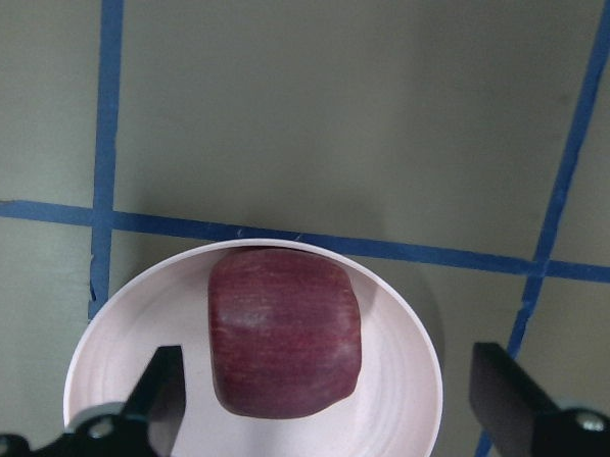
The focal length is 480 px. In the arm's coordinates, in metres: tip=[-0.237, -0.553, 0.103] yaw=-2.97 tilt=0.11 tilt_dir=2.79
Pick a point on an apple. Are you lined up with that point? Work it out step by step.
Apple: pixel (284, 313)
Spot straight below the gripper: (314, 322)
Offset right in the image ≈ -0.012 m
Offset up in the image ≈ 0.003 m
Image right, in the arm's axes = (cos(yaw), sin(yaw)) = (cos(-2.97), sin(-2.97)) = (-0.985, -0.171)
Image up, in the arm's axes = (-sin(yaw), cos(yaw)) = (0.171, -0.985)
Move = offset right × image right + offset up × image up = -0.012 × (-0.985, -0.171) + 0.003 × (0.171, -0.985) = (0.012, -0.001) m
New position = tip + move = (-0.237, -0.553) + (0.012, -0.001) = (-0.225, -0.554) m
Length of the move = √(0.012² + (-0.001)²) = 0.012 m
Lined up (within 0.02 m)? 0.012 < 0.02, so yes
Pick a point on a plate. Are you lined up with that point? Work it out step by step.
Plate: pixel (370, 441)
Spot straight below the gripper: (314, 322)
Offset right in the image ≈ 0.042 m
Offset up in the image ≈ -0.112 m
Image right, in the arm's axes = (cos(yaw), sin(yaw)) = (cos(-2.97), sin(-2.97)) = (-0.985, -0.171)
Image up, in the arm's axes = (-sin(yaw), cos(yaw)) = (0.171, -0.985)
Move = offset right × image right + offset up × image up = 0.042 × (-0.985, -0.171) + (-0.112) × (0.171, -0.985) = (-0.061, 0.103) m
New position = tip + move = (-0.237, -0.553) + (-0.061, 0.103) = (-0.298, -0.450) m
Length of the move = √((-0.061)² + 0.103²) = 0.120 m
Lined up (within 0.02 m)? 0.120 ≥ 0.02, so no
